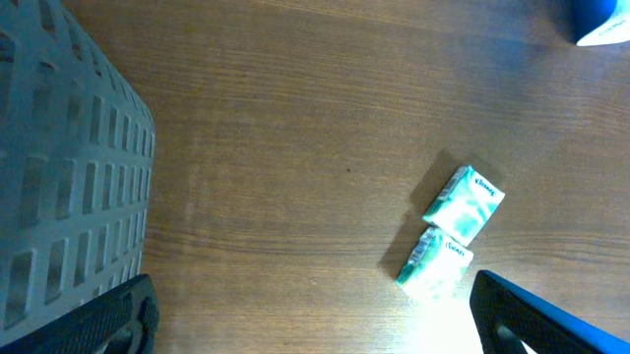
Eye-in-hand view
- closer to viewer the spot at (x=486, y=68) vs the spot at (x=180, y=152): the spot at (x=180, y=152)
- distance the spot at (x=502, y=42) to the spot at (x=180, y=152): 39.9 cm
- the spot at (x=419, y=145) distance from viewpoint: 37.0 cm
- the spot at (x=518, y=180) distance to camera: 38.8 cm
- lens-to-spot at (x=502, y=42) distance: 38.8 cm
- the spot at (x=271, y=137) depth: 34.5 cm
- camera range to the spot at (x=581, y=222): 40.0 cm
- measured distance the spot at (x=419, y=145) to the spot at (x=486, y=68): 12.9 cm
